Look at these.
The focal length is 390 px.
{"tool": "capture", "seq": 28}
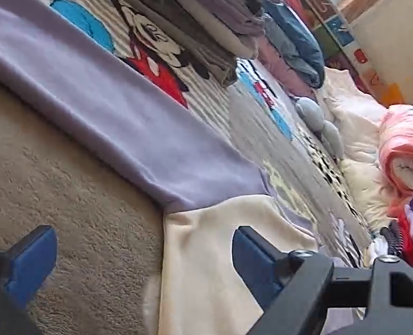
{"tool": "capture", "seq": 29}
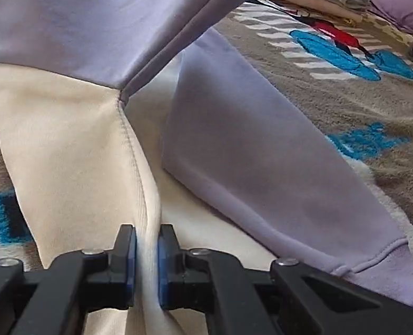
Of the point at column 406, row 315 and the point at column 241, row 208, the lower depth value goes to the point at column 406, row 315.
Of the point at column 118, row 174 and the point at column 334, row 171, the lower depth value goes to the point at column 118, row 174.
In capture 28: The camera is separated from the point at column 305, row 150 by 91.3 cm.
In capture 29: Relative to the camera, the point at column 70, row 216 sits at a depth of 17.1 cm.
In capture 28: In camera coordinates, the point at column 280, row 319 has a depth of 7.4 cm.
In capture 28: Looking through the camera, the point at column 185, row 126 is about 35.0 cm away.
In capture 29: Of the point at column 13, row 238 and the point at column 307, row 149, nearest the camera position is the point at column 13, row 238.
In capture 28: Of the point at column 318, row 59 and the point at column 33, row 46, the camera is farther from the point at column 318, row 59.
